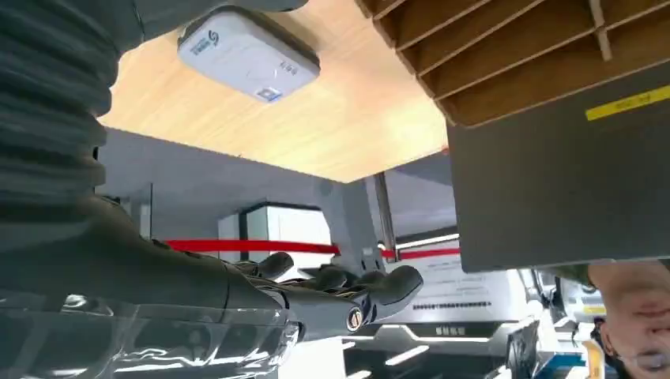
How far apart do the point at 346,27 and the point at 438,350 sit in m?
7.664

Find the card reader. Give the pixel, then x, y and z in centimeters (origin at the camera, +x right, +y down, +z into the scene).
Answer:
(247, 54), at (-8.3, -13.0, 31.9)

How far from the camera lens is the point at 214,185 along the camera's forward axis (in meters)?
3.240

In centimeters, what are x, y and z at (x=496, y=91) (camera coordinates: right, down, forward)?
(11.7, -7.4, 24.8)

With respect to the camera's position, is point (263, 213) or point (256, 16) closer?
point (256, 16)

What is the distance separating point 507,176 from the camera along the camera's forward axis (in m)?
0.360

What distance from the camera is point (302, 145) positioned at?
2.020 feet

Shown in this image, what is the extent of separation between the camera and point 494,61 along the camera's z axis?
0.739 ft

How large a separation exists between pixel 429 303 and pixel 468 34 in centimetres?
819.4

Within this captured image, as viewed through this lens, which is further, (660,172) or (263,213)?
(263,213)

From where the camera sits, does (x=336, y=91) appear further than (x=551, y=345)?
No

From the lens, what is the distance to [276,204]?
3.995m

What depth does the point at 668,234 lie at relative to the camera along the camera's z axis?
0.273 metres

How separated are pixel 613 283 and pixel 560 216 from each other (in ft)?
1.714

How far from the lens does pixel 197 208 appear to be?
3.885 metres

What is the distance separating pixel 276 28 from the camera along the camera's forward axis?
1.051 feet

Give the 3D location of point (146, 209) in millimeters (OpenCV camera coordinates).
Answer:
(-1910, 173, 3421)

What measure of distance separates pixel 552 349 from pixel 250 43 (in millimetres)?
6868
